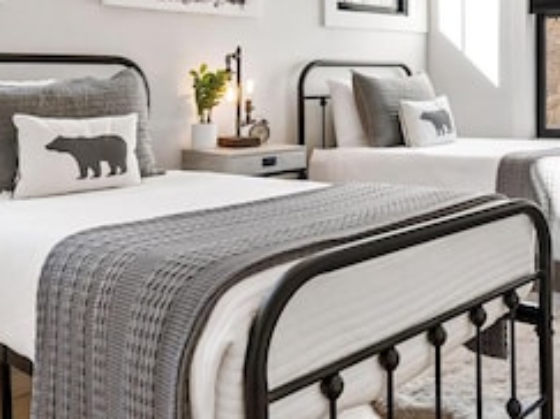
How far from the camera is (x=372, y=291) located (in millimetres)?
1509

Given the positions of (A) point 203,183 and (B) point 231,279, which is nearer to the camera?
(B) point 231,279

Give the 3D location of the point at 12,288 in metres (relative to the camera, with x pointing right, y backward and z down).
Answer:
(-0.59, -1.86, 0.17)

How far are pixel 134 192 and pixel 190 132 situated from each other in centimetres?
116

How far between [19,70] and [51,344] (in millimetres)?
1814

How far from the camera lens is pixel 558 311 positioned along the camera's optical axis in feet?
10.1

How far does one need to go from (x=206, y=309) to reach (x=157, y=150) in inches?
94.8

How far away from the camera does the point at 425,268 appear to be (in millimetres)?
1634

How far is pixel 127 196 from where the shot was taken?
247 centimetres

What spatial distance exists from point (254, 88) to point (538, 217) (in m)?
2.25

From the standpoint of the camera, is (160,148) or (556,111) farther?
(556,111)

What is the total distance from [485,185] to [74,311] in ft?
6.76

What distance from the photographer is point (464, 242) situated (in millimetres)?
1752

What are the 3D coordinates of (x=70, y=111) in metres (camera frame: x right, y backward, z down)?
(-0.73, -2.77, -0.36)

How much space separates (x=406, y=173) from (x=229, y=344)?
2.33 m

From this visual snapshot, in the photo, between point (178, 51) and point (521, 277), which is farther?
point (178, 51)

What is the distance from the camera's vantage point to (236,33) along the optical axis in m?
3.84

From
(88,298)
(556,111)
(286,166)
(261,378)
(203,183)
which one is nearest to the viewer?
(261,378)

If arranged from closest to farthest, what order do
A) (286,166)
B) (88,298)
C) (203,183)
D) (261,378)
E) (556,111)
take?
(261,378), (88,298), (203,183), (286,166), (556,111)

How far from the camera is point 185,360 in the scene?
4.27ft

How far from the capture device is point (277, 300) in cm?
127

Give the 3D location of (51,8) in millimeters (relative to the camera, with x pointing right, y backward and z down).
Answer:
(-934, -3198, -848)

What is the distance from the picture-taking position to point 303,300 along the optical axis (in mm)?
1377
